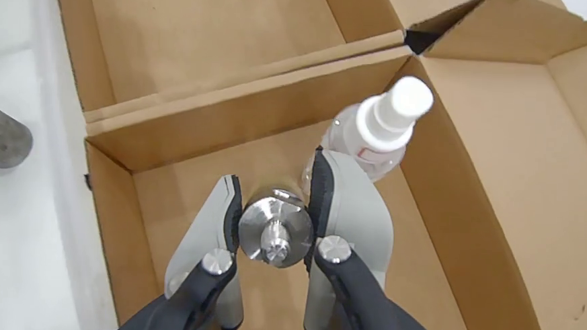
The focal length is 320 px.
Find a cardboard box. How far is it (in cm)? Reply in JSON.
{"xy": [554, 248], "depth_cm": 20.2}
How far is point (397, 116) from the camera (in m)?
0.122
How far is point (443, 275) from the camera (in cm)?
24.2
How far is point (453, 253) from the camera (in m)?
0.229
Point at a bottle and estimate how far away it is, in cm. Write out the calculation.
Position in the image: (374, 130)
Edge pixels: (356, 104), (410, 139)
Span in the image = sqrt((410 - 356)**2 + (139 - 104)**2) = 64 px
True span ~ 2.8 cm
Distance = focal length * true span / span in the image = 320 * 2.8 / 64 = 14.0 cm
